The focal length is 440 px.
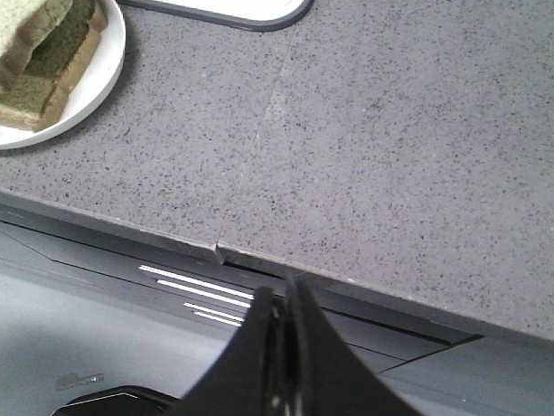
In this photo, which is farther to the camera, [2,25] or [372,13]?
[372,13]

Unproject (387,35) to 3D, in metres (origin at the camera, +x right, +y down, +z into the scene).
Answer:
(0.095, -0.148, 0.381)

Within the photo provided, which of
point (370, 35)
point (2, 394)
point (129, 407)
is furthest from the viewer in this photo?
point (2, 394)

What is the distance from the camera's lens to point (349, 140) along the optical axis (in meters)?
0.34

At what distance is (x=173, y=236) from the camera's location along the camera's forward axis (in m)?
0.32

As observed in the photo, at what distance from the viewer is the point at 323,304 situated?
390 mm

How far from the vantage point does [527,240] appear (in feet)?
1.00

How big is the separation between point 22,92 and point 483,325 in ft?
1.22

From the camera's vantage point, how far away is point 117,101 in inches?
14.37

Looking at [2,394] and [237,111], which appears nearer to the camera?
[237,111]

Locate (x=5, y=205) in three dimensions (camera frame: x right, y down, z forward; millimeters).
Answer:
(-222, -2, 366)

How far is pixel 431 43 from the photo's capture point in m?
0.38

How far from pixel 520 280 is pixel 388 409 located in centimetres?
27.2

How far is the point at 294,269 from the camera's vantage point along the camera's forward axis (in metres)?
0.31

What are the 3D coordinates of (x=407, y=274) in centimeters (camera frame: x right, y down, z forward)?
(8.7, 4.4, 29.9)

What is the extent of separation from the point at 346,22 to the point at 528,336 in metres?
0.28

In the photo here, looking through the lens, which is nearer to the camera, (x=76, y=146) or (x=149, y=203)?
(x=149, y=203)

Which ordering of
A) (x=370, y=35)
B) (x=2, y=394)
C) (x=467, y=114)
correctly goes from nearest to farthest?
(x=467, y=114) < (x=370, y=35) < (x=2, y=394)

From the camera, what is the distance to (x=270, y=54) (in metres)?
0.38

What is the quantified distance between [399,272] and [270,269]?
0.293 ft

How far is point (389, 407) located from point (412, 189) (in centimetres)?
27.5

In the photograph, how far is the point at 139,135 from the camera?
0.35 metres

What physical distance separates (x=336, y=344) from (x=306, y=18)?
36.5cm
